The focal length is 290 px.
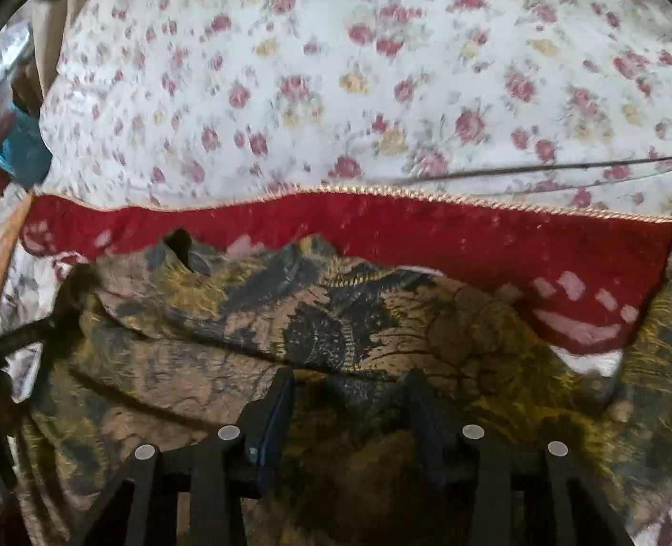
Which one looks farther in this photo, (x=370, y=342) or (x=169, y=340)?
(x=169, y=340)

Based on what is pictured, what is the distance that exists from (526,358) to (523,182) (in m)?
0.16

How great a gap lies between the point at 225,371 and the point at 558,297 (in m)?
0.21

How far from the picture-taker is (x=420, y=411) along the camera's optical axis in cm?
9.0

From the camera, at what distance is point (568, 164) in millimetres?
175

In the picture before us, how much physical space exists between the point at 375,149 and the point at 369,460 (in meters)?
0.23

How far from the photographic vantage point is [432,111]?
0.20 metres

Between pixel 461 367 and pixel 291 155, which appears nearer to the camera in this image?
pixel 461 367

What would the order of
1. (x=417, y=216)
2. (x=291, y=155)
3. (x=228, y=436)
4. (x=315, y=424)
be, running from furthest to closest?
(x=291, y=155)
(x=417, y=216)
(x=315, y=424)
(x=228, y=436)

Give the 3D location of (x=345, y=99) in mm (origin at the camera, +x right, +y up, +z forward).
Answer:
(7, 150, 222)

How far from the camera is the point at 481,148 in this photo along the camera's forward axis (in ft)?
0.66

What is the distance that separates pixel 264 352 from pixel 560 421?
0.524 feet

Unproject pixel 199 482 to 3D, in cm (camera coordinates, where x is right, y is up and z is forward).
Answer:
(-3.5, -5.1, 5.3)

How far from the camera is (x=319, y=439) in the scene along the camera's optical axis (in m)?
0.12

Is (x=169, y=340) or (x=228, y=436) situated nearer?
(x=228, y=436)

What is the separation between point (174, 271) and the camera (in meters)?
0.21

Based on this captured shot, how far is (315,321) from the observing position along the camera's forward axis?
6.37 inches

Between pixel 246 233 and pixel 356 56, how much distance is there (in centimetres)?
18.7

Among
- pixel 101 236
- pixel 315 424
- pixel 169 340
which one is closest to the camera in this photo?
pixel 315 424

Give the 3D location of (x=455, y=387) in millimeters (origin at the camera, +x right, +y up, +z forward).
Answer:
(55, -52, 120)

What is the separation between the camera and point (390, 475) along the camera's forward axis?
9.7 cm

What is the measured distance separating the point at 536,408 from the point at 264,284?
0.562 ft

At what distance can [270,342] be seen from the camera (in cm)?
15.8
